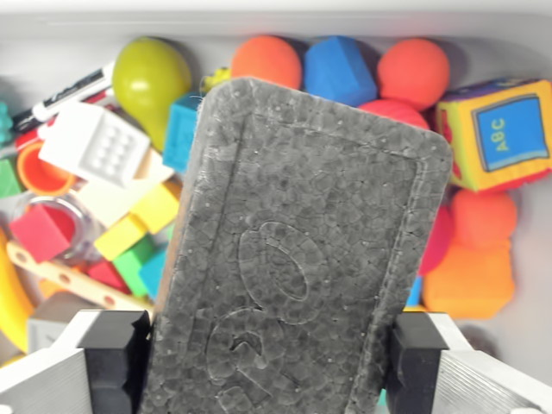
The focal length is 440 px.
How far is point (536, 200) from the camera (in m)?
0.419
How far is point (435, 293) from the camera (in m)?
0.427
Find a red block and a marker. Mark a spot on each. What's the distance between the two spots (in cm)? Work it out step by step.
Red block: pixel (45, 230), depth ≈ 41.7 cm
Marker: pixel (97, 82), depth ≈ 39.8 cm
Gap across the image ≈ 14.7 cm
Depth gap = 41.7 − 39.8 = 1.9 cm
Total distance = √(gap across the image² + depth gap²) = √(14.7² + 1.9²) = 14.8 cm
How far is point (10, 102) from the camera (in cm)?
41.7
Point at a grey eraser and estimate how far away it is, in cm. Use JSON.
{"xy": [311, 194], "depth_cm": 12.3}
